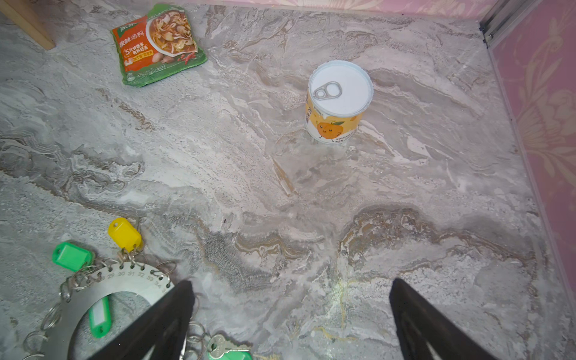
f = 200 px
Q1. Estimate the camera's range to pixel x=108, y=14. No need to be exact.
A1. 14 in.

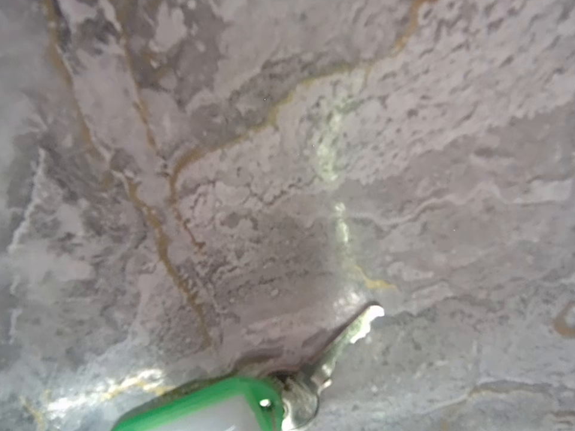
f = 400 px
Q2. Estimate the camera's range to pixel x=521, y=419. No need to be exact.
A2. 5 in.

